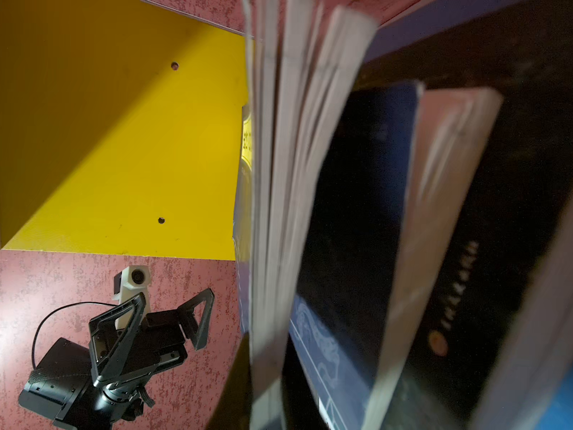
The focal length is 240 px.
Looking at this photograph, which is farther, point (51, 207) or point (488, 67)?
point (51, 207)

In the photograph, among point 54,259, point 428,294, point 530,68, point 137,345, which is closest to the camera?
point 530,68

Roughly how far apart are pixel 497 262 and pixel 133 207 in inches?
9.10

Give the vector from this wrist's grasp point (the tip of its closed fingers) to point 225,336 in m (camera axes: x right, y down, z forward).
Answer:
(-0.157, 0.260, 0.553)

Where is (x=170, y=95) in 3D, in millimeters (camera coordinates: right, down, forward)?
(-100, -96, 195)

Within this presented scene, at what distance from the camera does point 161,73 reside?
0.19 metres

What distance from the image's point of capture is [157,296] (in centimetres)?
55.0

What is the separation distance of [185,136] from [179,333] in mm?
268

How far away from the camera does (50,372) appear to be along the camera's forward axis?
268mm

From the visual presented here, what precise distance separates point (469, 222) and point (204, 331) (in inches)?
13.36

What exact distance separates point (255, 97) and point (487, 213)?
0.07 m

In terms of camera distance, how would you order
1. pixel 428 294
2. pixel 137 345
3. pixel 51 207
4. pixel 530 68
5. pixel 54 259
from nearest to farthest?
1. pixel 530 68
2. pixel 428 294
3. pixel 51 207
4. pixel 137 345
5. pixel 54 259

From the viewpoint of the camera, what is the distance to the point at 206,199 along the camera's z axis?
226mm

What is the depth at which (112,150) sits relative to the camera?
0.18 meters

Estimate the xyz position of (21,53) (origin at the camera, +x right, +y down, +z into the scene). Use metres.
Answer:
(-0.191, -0.108, 0.151)

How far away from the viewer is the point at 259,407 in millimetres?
75

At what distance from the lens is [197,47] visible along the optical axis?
19.5 centimetres

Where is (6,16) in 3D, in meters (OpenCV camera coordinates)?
(-0.195, -0.130, 0.145)

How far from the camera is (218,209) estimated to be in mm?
232

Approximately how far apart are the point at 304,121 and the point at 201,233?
0.649ft

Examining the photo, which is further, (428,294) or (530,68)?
(428,294)

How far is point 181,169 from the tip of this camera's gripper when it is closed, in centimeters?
16.8

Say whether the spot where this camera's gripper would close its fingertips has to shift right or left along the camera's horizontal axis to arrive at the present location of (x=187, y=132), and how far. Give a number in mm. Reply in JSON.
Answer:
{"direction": "left", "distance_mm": 78}

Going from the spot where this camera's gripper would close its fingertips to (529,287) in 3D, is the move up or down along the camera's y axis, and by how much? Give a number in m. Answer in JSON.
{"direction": "up", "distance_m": 0.033}

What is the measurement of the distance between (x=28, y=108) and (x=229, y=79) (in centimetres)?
15.5

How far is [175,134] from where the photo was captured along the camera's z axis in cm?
20.2

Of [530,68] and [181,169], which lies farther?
[181,169]
